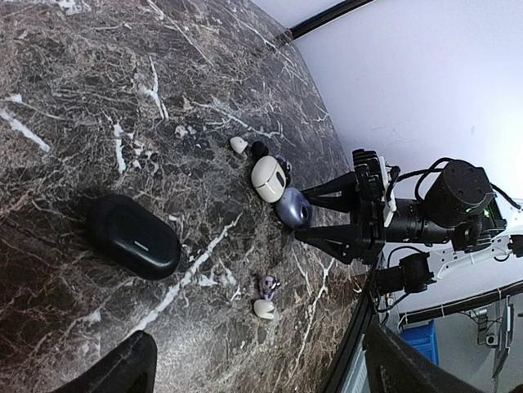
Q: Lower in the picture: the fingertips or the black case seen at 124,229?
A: the fingertips
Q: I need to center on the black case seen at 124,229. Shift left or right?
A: left
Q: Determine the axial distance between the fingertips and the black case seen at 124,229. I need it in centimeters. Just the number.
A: 6.1
